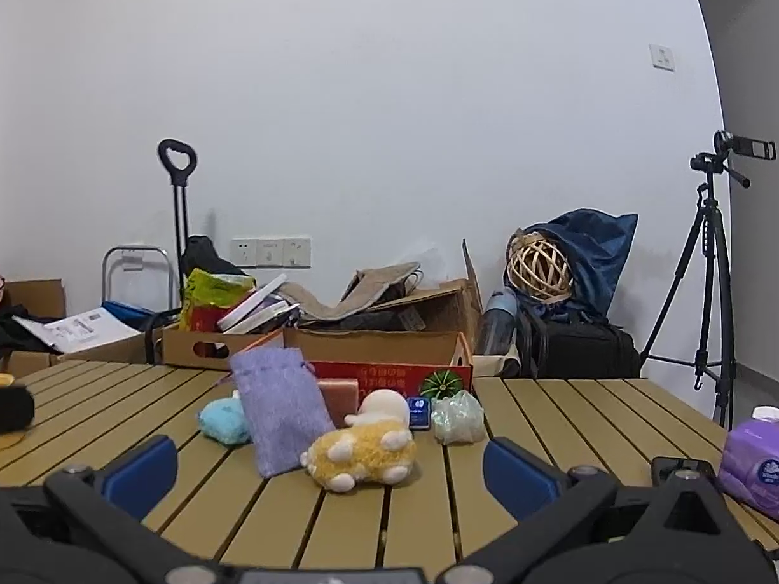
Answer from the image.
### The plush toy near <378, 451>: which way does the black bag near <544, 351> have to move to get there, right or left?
Left.

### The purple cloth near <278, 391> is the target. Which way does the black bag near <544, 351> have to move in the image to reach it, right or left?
Left.

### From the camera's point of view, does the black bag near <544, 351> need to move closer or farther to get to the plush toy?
Closer.

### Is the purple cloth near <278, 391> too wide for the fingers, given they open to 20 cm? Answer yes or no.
No.

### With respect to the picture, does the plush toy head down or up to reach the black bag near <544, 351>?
Up.

